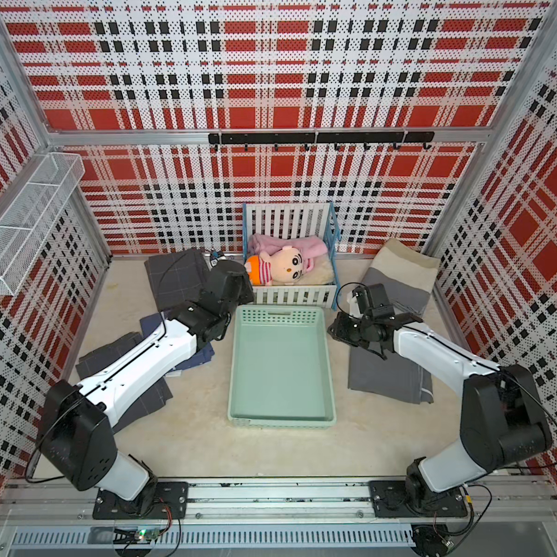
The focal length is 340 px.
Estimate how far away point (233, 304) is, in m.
0.663
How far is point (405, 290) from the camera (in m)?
1.117
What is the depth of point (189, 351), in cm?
55.6
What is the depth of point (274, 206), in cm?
110.5
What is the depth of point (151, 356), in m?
0.504
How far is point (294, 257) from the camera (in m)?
1.002
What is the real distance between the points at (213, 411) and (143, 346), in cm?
44.0
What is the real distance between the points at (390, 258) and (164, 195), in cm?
80.1
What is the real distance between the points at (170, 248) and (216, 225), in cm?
20.9
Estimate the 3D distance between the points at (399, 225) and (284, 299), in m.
0.506
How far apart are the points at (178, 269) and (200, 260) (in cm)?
9.0
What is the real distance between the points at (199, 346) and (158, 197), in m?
0.693
